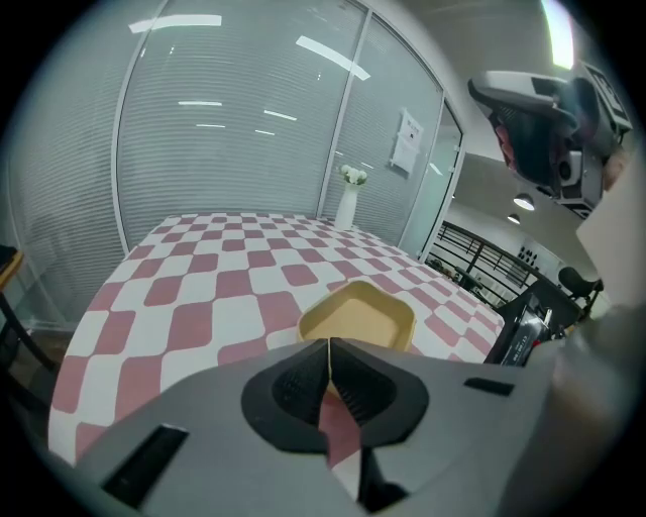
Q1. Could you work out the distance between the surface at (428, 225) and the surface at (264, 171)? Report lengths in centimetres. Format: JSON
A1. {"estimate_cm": 213.9}

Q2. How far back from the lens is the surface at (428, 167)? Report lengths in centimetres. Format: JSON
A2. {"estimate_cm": 119.6}

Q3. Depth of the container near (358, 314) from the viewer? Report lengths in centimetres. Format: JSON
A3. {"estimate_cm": 23.9}

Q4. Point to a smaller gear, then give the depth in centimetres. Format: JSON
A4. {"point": null, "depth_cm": null}

